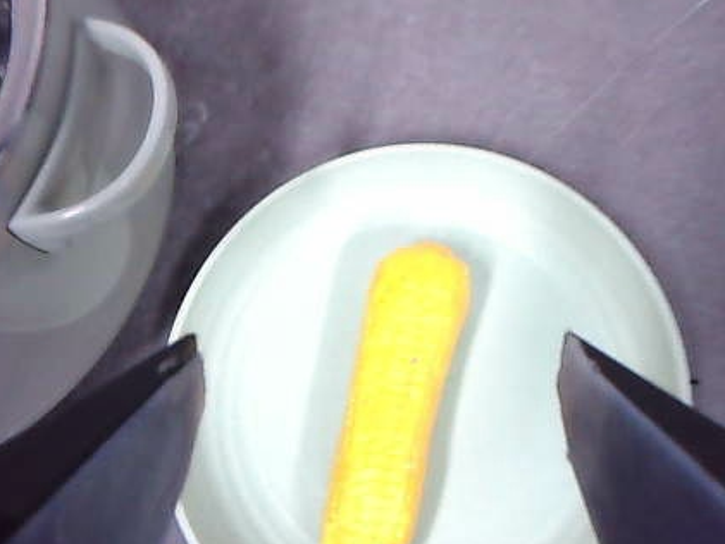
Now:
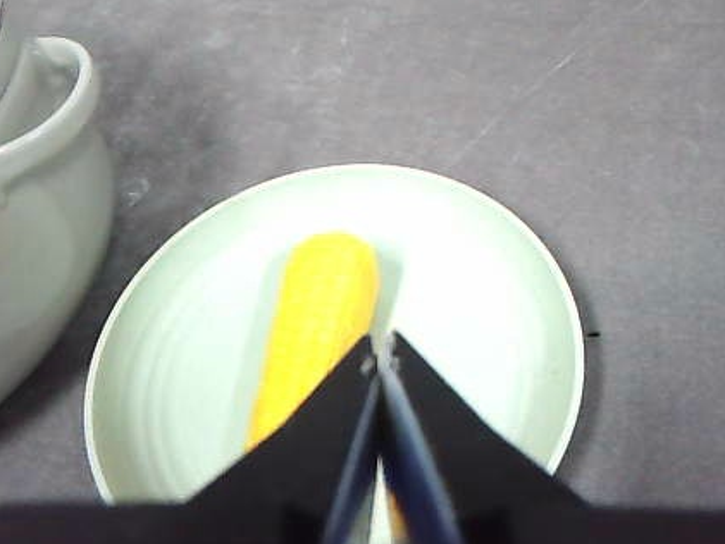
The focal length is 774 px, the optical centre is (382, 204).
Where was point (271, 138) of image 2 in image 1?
[347, 64]
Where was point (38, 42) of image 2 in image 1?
[94, 26]
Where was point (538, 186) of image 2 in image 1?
[653, 179]
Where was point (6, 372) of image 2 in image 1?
[75, 374]
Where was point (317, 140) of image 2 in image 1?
[402, 75]
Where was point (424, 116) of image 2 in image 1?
[529, 57]
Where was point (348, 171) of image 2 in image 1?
[443, 151]
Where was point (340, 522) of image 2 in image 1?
on the gripper
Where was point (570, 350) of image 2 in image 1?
hidden
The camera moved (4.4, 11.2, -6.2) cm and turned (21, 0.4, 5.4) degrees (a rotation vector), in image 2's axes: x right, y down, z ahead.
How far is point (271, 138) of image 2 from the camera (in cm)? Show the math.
Match in image 1: (347, 64)
Lens distortion: small
With the camera's turn undone = (347, 64) rotated by (-21, -0.4, -5.4) degrees = (342, 355)
Parallax in y = 355 − 138 = 217 px
Pixels from centre = 355 − 204 = 151 px
Depth = (focal length × move down − pixels from centre × move ahead) ÷ parallax = (774 × 11.2 − 151 × (-6.2)) ÷ 217 = (8668.8 − (-936.2)) ÷ 217 = 9605 ÷ 217 = 44.3 cm
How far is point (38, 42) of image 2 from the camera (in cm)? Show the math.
Match in image 1: (94, 26)
Lens distortion: small
With the camera's turn undone = (94, 26) rotated by (-21, -0.4, -5.4) degrees = (89, 341)
Parallax in y = 341 − 42 = 299 px
Pixels from centre = 341 − 204 = 137 px
Depth = (focal length × move down − pixels from centre × move ahead) ÷ parallax = (774 × 11.2 − 137 × (-6.2)) ÷ 299 = (8668.8 − (-849.4)) ÷ 299 = 9518.2 ÷ 299 = 31.8 cm
